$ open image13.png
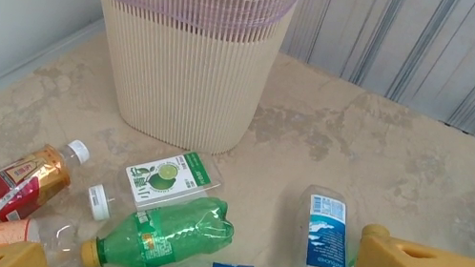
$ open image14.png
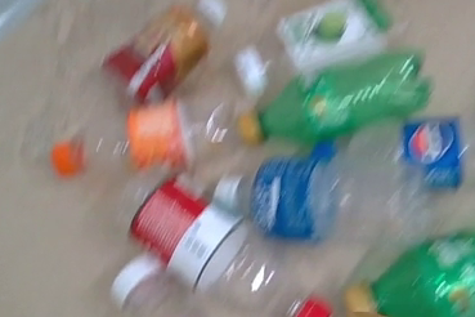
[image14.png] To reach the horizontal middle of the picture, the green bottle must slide left.
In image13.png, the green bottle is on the left.
